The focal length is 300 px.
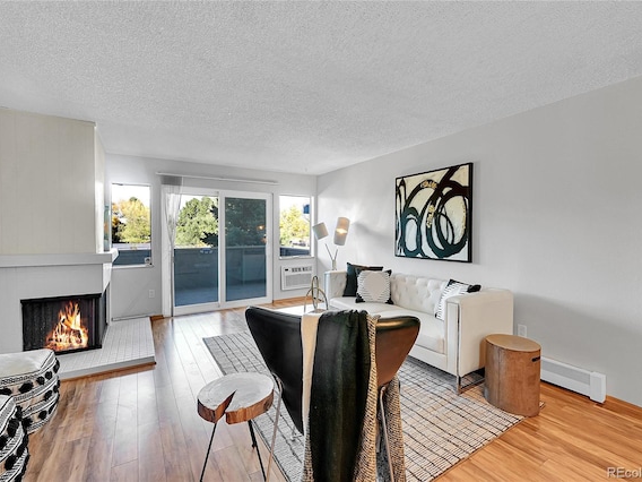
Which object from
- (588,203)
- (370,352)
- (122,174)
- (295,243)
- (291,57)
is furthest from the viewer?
(295,243)

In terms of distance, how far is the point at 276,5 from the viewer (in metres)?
1.52

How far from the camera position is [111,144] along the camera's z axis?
3.97 metres

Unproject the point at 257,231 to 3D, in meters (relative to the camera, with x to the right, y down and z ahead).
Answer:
(-1.18, -0.17, 5.62)

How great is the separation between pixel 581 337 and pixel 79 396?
421cm

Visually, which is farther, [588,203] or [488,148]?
[488,148]

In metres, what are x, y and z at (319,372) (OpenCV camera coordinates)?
(-0.01, 0.57, 1.31)

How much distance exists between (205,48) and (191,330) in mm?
3512

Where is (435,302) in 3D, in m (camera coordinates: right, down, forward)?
(1.26, 0.68, 3.37)

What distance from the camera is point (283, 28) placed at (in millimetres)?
1708

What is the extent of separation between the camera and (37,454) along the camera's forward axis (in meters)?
1.83

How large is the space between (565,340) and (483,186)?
1617mm

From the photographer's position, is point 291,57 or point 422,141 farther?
point 422,141

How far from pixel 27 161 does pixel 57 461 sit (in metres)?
2.65

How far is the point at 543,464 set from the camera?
177 centimetres

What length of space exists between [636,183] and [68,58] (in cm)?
410

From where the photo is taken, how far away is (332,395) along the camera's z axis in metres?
1.28

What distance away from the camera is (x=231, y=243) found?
5.33m

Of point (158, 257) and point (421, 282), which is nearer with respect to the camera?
point (421, 282)

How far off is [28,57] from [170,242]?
312 centimetres

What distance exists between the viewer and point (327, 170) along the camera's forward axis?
18.8 ft

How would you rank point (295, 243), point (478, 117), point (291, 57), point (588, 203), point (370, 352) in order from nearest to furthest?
point (370, 352) → point (291, 57) → point (588, 203) → point (478, 117) → point (295, 243)

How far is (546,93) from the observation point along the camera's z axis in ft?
8.35
